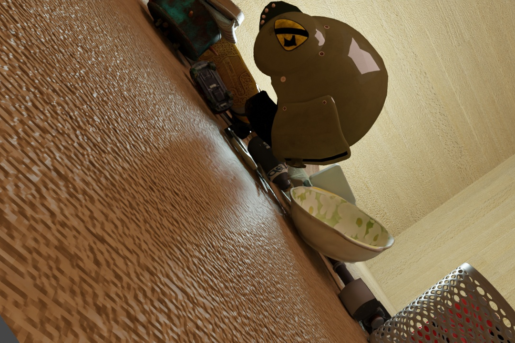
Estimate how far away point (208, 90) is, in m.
0.70
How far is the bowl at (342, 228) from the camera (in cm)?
72.0
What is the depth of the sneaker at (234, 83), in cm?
89.8
